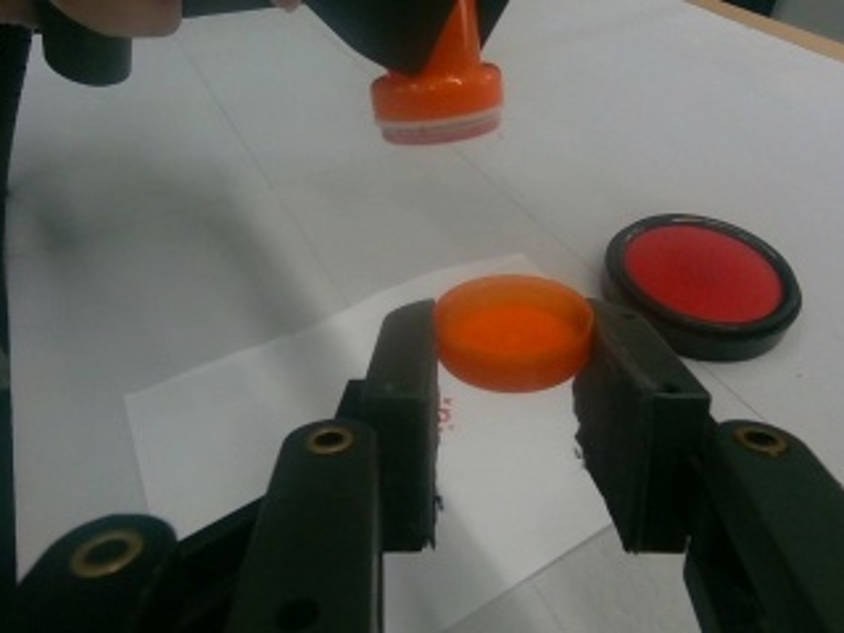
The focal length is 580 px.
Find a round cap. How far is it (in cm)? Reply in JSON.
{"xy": [694, 270], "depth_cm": 20.8}
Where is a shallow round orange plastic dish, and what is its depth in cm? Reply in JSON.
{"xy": [531, 360], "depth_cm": 8.0}
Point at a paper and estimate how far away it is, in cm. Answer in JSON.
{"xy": [212, 420], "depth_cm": 17.2}
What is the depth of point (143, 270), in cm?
21.9
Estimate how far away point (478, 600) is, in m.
0.14
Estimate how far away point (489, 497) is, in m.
0.16
